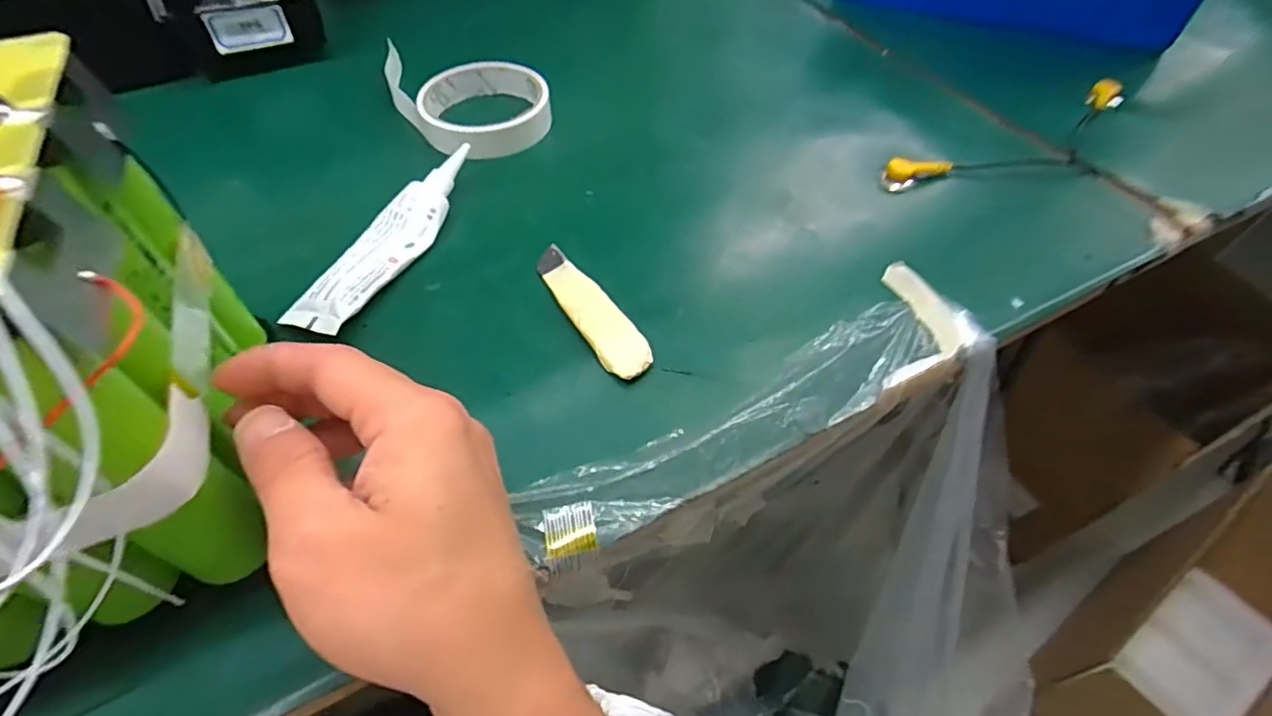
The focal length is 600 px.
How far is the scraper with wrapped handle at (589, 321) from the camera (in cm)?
30.7
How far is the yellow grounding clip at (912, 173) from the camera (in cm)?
38.7
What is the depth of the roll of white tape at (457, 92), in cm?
43.5
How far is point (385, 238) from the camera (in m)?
0.323
